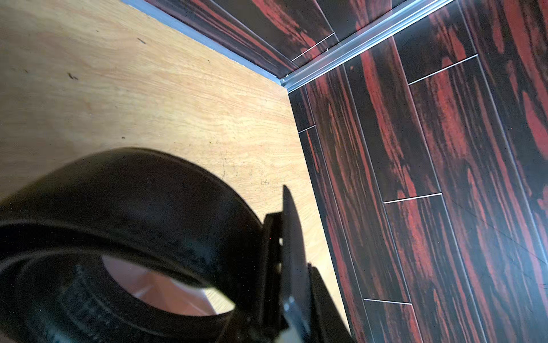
**How much greater is the camera distance to the point at (487, 226) than to the point at (170, 22) (centimeters)? A rough figure will do.**
The point at (487, 226) sits 10 centimetres further back.

**Tell me how far into the scene the point at (478, 26) sits, measured from the camera. I need it in centimeters. A rough figure will do.**
It's about 35 centimetres away.

**Which of the point at (236, 91) and the point at (432, 283) is at the greater distance from the camera?**
I'd go with the point at (432, 283).

